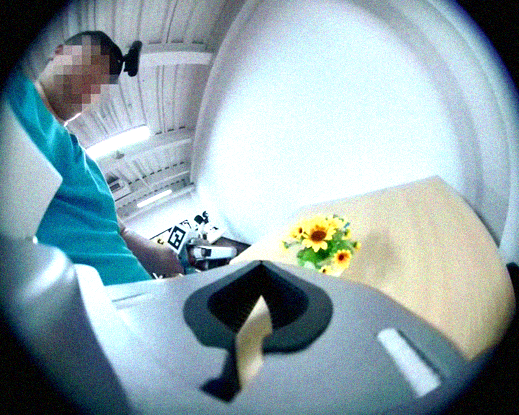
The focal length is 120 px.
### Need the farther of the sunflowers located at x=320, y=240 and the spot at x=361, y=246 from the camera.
spot at x=361, y=246

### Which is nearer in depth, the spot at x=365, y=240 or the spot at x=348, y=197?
spot at x=365, y=240

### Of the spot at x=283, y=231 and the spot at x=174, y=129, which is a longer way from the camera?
spot at x=174, y=129

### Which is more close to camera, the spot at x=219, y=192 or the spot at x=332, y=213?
spot at x=332, y=213

